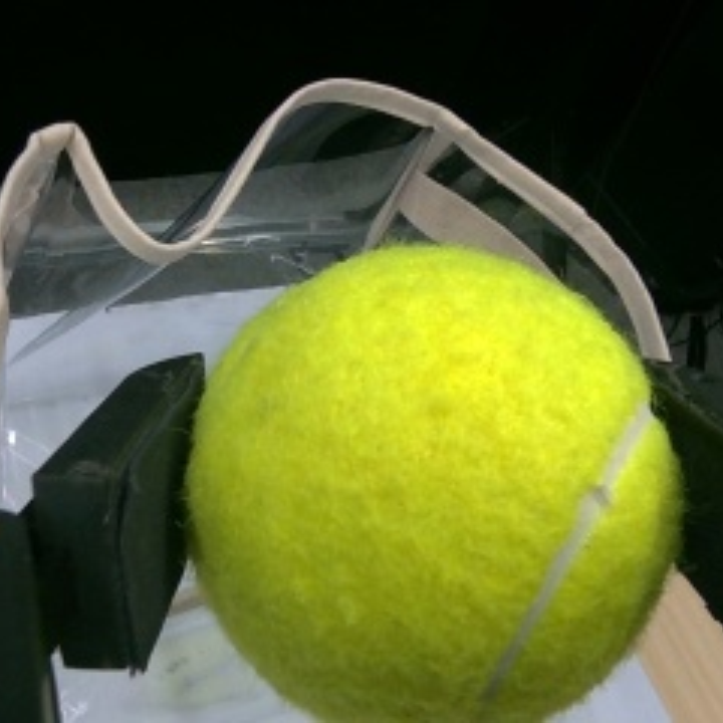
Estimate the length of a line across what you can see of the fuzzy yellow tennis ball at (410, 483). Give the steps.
True size ~ 6.0 cm
Edge pixels: (188, 483), (679, 483)
Size in pixels = 679 - 188 = 491 px
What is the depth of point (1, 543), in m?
0.062
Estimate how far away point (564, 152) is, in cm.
142.5
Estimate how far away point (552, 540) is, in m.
0.067
